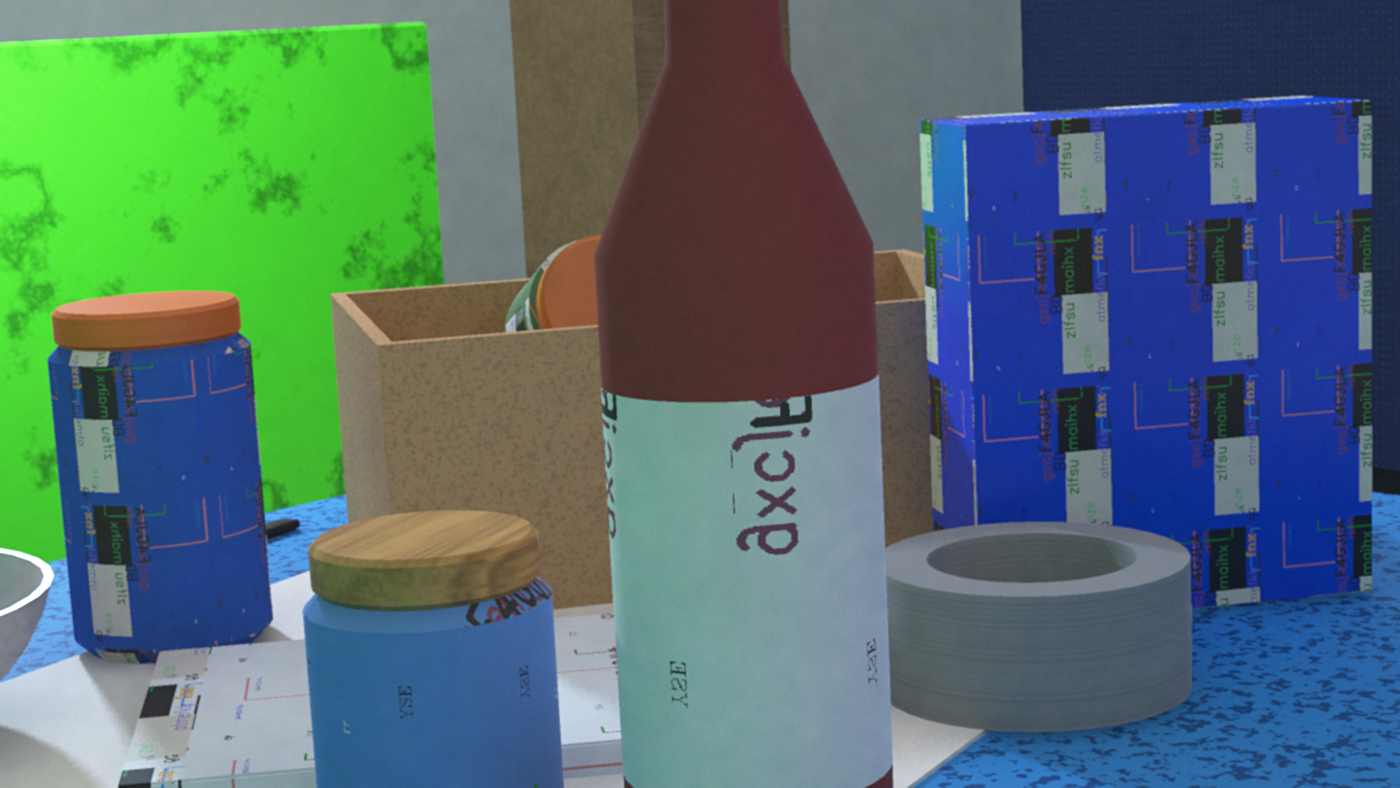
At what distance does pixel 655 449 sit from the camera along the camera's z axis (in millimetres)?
611

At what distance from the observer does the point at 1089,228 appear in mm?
910

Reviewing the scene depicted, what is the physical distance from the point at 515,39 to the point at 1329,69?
1.96 meters

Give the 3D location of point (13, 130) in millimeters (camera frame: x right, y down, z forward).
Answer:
(-646, -248, 2186)

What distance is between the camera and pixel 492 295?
45.80 inches

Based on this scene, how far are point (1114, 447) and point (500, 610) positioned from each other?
34.6cm

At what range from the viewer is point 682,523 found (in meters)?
0.61

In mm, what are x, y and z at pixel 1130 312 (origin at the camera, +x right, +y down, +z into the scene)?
(170, -32, 918)

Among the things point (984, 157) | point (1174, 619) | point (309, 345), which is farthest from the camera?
point (309, 345)

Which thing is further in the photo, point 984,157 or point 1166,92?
point 1166,92

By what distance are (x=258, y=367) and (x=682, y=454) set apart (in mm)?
1858

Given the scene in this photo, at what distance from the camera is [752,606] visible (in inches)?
24.00

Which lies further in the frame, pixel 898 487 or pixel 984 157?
pixel 898 487

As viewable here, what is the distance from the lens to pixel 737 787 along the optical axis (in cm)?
61.8

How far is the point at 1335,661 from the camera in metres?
0.87

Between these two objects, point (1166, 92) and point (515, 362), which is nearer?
point (515, 362)

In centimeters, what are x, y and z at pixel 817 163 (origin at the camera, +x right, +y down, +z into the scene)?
(3.1, -6.1, 61.2)

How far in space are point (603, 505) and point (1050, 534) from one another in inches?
8.15

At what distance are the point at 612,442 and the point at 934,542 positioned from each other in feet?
0.91

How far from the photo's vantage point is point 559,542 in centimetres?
99.0

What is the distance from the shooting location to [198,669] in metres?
0.89

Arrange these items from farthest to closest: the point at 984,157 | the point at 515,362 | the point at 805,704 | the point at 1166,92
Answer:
the point at 1166,92 > the point at 515,362 > the point at 984,157 > the point at 805,704

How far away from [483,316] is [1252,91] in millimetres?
4233
